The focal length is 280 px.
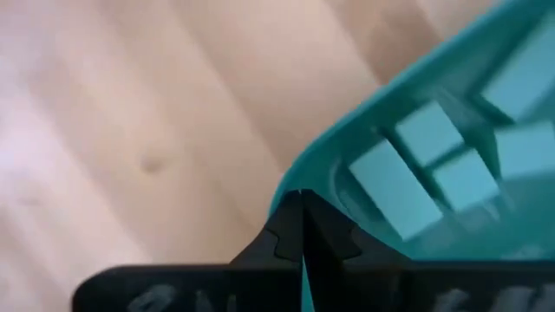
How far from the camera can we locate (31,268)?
0.839 feet

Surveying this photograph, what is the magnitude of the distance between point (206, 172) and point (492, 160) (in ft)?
0.634

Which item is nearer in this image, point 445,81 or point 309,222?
point 309,222

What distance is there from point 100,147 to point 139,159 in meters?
0.035

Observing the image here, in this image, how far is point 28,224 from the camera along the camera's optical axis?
9.79 inches

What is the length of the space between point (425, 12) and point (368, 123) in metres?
0.082

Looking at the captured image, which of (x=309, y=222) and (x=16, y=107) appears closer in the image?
(x=309, y=222)

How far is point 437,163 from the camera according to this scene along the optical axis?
17.0 cm

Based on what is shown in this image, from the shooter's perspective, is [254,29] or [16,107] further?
[16,107]

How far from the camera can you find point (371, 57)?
0.190m

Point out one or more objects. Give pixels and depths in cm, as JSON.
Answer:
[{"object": "teal bin", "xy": [381, 130], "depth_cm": 18.0}]

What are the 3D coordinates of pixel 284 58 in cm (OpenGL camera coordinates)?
(0.6, 6.7, -19.7)

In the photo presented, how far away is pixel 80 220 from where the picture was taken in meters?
0.241

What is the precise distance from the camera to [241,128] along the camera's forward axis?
0.689 ft

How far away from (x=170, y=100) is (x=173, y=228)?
103 millimetres

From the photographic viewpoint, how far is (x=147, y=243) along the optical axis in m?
0.236

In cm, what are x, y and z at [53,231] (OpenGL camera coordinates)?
(-19.8, -7.0, -24.6)

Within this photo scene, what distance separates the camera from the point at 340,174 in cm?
18.3
